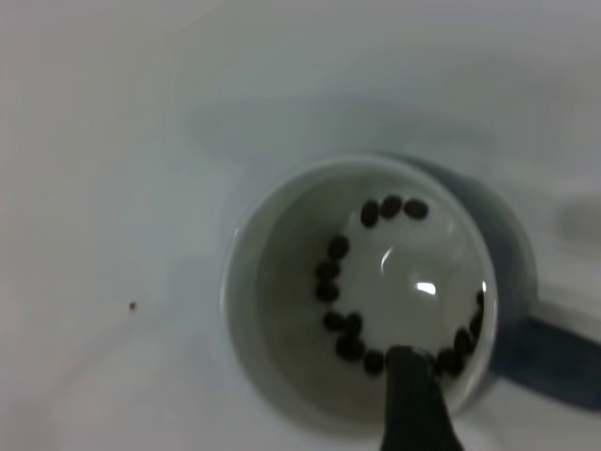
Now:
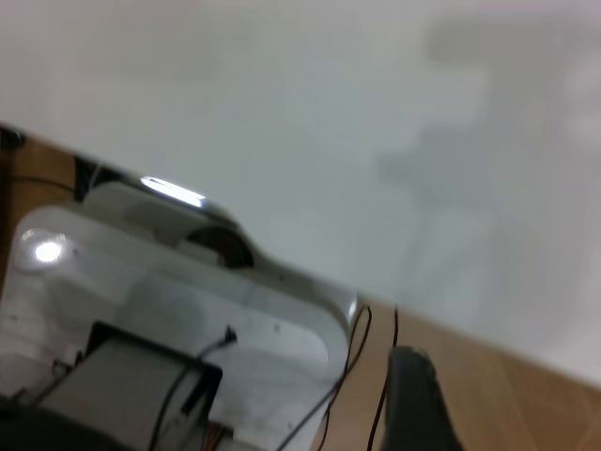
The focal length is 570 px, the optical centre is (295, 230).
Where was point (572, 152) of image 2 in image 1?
out of view
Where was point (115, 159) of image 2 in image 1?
out of view
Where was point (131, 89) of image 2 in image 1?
out of view
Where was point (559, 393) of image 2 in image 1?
out of view
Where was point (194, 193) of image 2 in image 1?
out of view
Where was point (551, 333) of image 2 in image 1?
out of view
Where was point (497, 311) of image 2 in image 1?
out of view
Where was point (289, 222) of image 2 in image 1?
out of view
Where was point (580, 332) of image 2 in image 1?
out of view
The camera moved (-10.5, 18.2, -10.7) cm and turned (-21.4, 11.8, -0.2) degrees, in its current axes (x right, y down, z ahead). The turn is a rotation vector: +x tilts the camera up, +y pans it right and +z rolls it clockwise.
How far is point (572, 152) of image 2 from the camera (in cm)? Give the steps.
Same point in image 1: out of view, so can't triangulate
Estimated depth ~ 40.7 cm
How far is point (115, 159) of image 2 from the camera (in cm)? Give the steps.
Same point in image 1: out of view, so can't triangulate
Estimated depth ~ 47.6 cm
